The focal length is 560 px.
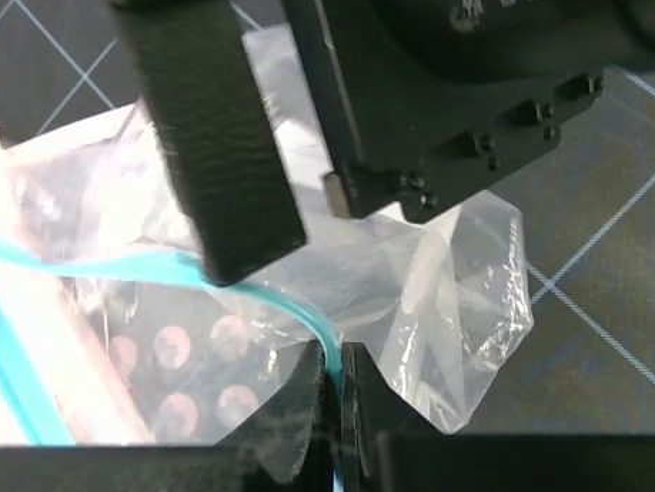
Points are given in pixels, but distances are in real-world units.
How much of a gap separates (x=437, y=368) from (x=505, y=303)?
4.7cm

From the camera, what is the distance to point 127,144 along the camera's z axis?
37.7cm

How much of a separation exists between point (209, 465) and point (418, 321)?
9.75 inches

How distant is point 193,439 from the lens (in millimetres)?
321

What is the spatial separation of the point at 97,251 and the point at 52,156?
85 mm

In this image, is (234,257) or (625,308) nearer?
(234,257)

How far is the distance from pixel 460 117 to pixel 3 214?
0.371 meters

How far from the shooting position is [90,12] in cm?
41.6

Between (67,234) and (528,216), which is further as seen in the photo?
(67,234)

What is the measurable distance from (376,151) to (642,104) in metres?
0.236

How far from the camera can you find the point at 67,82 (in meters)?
0.410

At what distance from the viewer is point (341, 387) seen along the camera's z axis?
105mm

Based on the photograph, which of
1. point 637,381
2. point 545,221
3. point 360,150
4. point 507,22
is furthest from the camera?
point 545,221

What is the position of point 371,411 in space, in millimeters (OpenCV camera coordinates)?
(7, 27, 91)

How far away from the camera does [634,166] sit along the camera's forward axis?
10.57 inches

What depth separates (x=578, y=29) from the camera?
0.067 metres

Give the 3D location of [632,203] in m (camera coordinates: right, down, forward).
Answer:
(0.148, -0.021, 0.265)

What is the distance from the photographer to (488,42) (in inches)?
3.11

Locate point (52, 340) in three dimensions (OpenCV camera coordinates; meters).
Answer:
(-0.167, 0.057, 0.342)

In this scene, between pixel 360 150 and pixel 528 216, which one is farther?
pixel 528 216

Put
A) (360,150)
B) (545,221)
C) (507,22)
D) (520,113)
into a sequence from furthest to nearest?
(545,221)
(520,113)
(360,150)
(507,22)

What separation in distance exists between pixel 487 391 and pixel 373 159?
0.209 meters

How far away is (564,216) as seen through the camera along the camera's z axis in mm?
275
